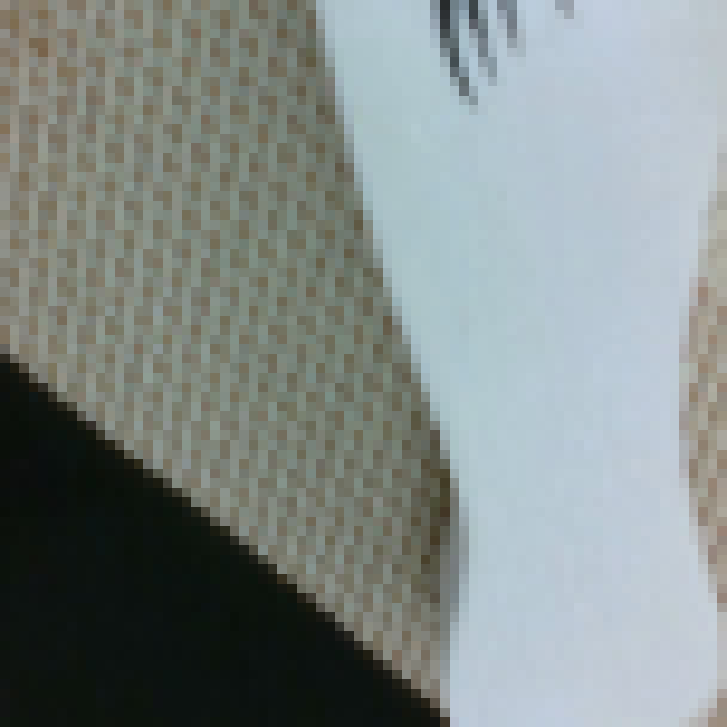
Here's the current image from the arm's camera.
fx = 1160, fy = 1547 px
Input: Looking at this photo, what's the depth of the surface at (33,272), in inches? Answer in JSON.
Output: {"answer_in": 4.5}
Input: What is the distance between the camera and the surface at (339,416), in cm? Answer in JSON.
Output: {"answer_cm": 12.2}
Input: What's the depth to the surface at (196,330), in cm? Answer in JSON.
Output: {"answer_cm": 11.9}
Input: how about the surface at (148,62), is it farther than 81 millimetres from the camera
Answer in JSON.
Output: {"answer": true}
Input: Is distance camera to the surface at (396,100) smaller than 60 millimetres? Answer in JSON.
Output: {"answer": false}
